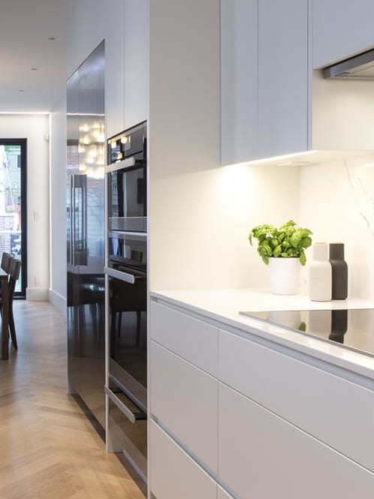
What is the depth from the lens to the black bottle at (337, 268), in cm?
260.7
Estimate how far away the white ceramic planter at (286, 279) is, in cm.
273.2
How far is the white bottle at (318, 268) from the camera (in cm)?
258.2
